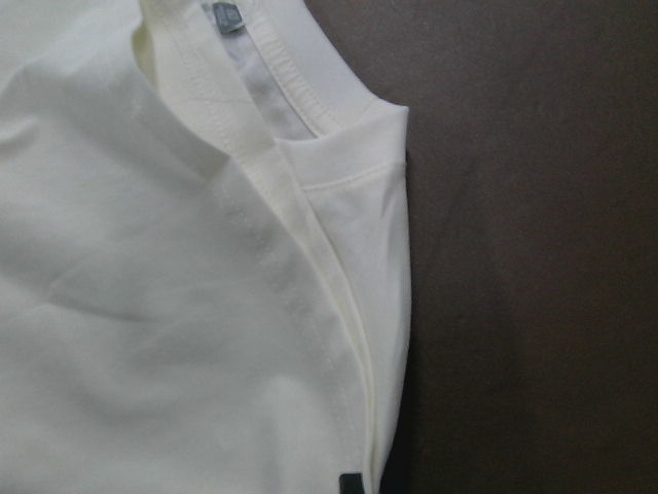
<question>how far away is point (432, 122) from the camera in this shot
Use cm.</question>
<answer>19.4 cm</answer>
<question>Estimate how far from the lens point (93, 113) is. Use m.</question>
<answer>0.219 m</answer>
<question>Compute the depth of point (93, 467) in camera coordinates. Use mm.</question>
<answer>192 mm</answer>
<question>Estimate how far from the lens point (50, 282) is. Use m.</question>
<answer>0.209 m</answer>
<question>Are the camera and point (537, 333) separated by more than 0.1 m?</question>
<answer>Yes</answer>
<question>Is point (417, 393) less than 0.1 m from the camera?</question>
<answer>No</answer>
